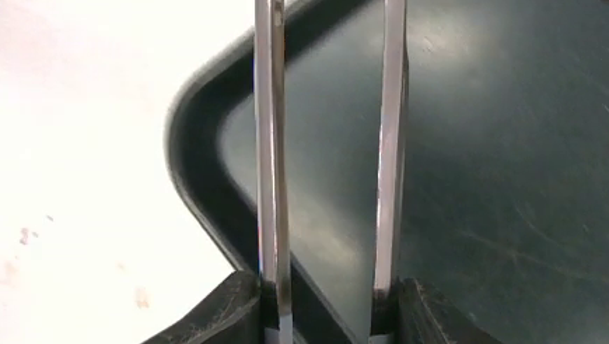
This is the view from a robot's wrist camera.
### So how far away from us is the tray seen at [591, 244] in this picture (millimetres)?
254 mm or so.

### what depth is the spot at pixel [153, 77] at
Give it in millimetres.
Roughly 273 mm.

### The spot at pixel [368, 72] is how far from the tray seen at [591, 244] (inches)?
They're about 4.8 in apart.

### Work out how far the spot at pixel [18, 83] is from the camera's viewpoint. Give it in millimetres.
I'd estimate 282 mm.

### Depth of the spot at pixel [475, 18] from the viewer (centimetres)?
The camera is 24.9 cm from the spot at pixel [475, 18].

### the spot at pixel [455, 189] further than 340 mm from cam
No.

